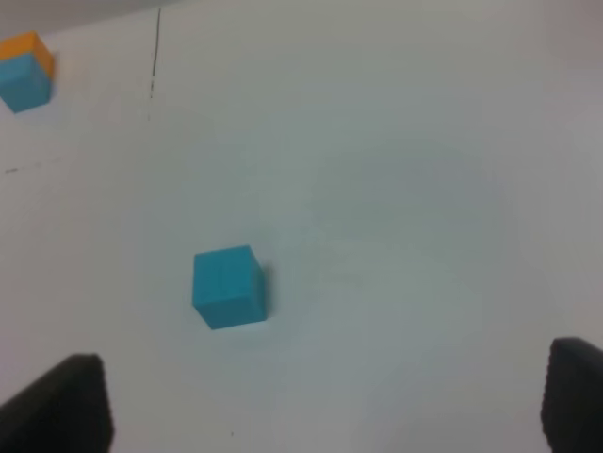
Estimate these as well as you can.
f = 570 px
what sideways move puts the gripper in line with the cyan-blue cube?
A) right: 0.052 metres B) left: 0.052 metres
B) left: 0.052 metres
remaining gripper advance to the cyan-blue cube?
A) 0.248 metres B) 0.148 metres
A) 0.248 metres
